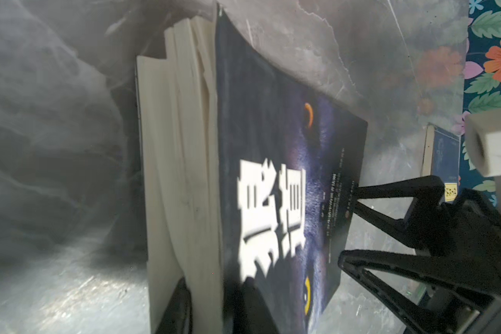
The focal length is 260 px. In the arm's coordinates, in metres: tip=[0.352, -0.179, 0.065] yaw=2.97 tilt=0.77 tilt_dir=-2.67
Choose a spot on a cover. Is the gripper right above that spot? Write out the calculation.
Cover: at (291, 140)
Where the gripper would land: (153, 246)
Error right in the picture ~ 0.067 m
Error up in the picture ~ 0.051 m
Picture right, in the arm's axes = (cos(yaw), sin(yaw)) = (cos(2.97), sin(2.97)) = (-0.985, 0.171)
Picture up, in the arm's axes = (-sin(yaw), cos(yaw)) = (-0.171, -0.985)
Move = error right * picture right + error up * picture up = 0.067 * (-0.985, 0.171) + 0.051 * (-0.171, -0.985) = (-0.075, -0.039) m
Goal = tip + move = (0.352, -0.179) + (-0.075, -0.039) = (0.277, -0.218) m
Length of the move = sqrt((-0.075)**2 + (-0.039)**2) = 0.085 m
Lined up (within 0.02 m)? 0.085 >= 0.02, so no
